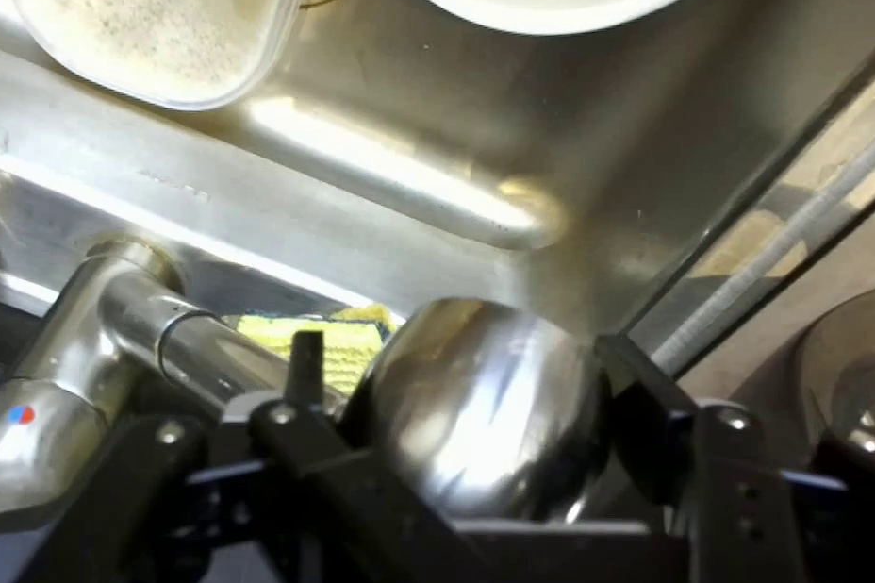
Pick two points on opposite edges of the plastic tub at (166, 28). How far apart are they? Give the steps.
Real size ≈ 13.9 cm
Edge pixels: (33, 35), (288, 35)
Size in the image = 288 − 33 = 255 px
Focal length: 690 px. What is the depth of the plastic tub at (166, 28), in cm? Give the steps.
Distance = focal length × real size / size in the image = 690 × 13.9 / 255 = 37.6 cm
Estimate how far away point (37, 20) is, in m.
0.369
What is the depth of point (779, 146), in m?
0.276
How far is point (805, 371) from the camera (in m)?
0.310
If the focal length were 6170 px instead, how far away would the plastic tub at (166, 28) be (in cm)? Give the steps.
Distance = focal length × real size / size in the image = 6170 × 13.9 / 255 = 336.3 cm
